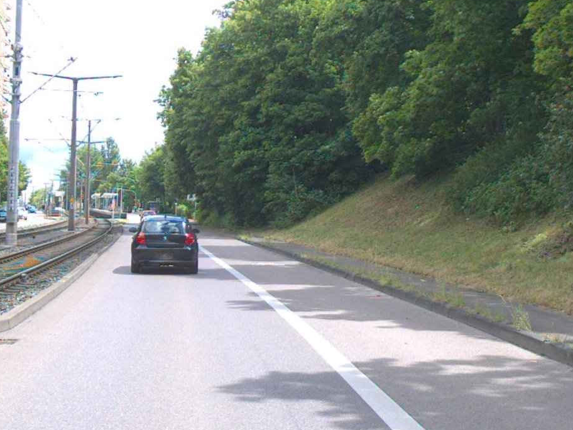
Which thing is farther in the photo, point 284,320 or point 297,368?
point 284,320

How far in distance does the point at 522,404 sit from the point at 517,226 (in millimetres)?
16445

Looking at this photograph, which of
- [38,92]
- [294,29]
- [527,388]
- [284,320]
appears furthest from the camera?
[294,29]

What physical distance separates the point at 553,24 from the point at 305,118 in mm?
41772

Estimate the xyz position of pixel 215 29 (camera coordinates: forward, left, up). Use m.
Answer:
(69.62, 4.93, 12.14)

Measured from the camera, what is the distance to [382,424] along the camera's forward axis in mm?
7715

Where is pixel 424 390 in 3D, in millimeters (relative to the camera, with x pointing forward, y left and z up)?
(9186, -1228, -1492)

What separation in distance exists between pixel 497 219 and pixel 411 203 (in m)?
13.1

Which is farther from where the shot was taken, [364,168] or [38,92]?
[364,168]

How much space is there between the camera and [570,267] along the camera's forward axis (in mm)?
17982

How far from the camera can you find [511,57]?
3035 centimetres

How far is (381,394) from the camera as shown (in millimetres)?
8883

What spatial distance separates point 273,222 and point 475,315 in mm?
46823

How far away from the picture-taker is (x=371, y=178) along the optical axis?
5951 centimetres

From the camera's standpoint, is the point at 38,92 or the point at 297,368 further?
the point at 38,92

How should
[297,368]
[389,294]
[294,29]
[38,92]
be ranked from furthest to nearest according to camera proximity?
[294,29] → [38,92] → [389,294] → [297,368]

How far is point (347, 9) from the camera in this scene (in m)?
38.0

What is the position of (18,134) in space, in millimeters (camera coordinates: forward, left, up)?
(39147, 10489, 3006)

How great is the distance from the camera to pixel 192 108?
72.5 metres

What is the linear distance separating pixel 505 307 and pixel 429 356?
4773 millimetres

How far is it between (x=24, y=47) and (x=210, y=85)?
30.1 meters

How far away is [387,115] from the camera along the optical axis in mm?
31226

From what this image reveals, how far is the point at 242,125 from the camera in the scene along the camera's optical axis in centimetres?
6543
